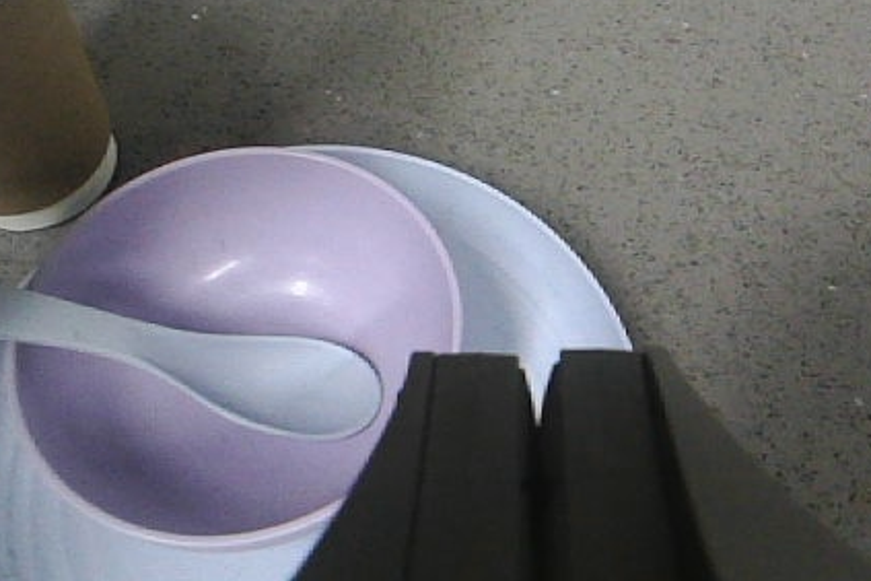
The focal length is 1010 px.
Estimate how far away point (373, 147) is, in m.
0.43
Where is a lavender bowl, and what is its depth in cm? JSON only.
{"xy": [260, 240], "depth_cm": 36.4}
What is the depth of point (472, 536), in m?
0.08
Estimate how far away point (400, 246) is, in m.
0.35
